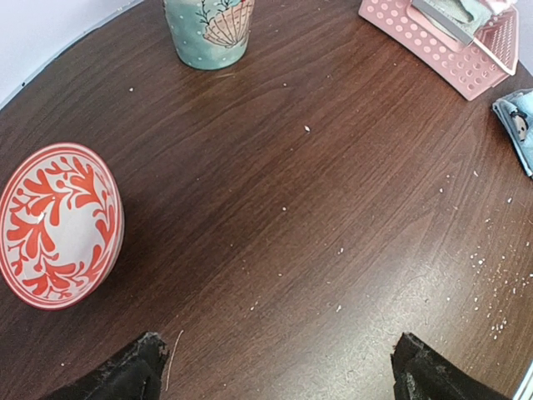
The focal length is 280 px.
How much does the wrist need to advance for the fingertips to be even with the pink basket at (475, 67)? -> About 25.1 centimetres.
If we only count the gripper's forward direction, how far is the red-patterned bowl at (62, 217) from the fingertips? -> About 10.1 centimetres.
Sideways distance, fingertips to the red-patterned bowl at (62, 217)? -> Left 17.6 centimetres.
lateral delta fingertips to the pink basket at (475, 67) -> Right 25.1 centimetres.
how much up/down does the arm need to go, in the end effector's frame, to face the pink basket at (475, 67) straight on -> Up 14.2 centimetres.
